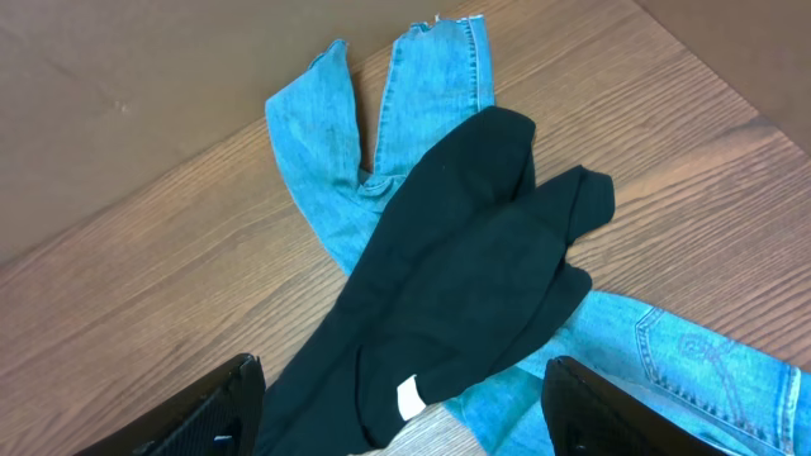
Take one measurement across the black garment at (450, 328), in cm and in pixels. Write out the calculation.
Physical size ~ 19.1 cm
Endpoints: (359, 262), (505, 367)
Size in pixels = sqrt((505 - 359)**2 + (367 - 262)**2) = 180 px
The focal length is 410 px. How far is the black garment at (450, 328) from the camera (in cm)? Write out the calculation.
Depth = focal length * physical size / size in pixels = 410 * 19.1 / 180 = 43.5 cm
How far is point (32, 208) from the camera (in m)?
0.559
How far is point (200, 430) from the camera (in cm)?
6.8
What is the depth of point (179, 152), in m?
0.603
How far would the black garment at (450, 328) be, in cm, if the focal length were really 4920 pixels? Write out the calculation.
Depth = focal length * physical size / size in pixels = 4920 * 19.1 / 180 = 522.1 cm
